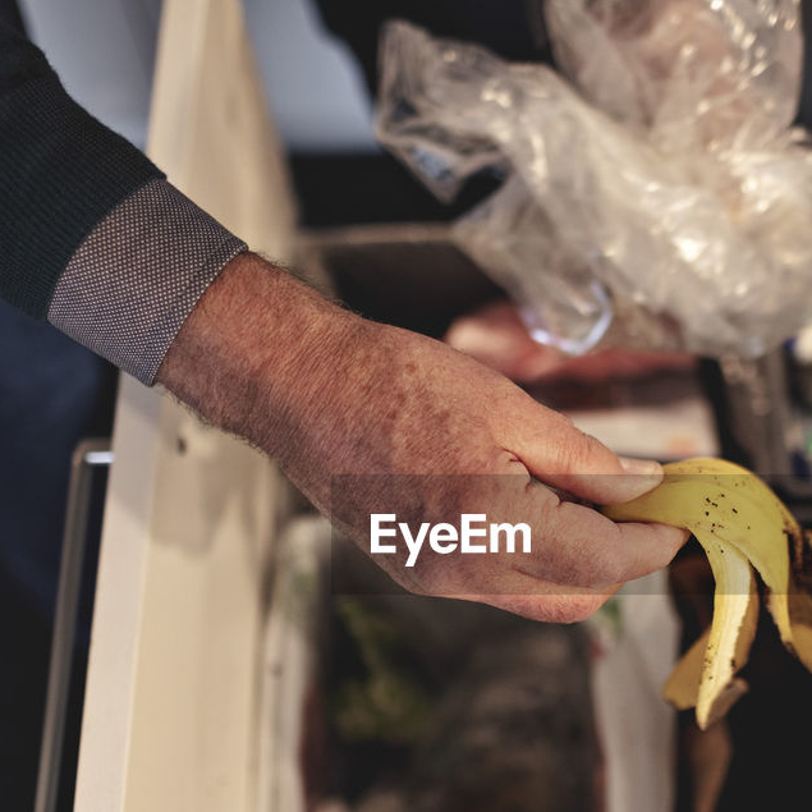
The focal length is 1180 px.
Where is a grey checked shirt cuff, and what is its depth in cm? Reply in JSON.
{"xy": [140, 278], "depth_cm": 50.3}
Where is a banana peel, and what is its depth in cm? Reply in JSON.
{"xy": [735, 560], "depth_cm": 48.3}
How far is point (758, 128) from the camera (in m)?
0.641
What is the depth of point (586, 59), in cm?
64.1
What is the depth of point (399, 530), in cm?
48.5
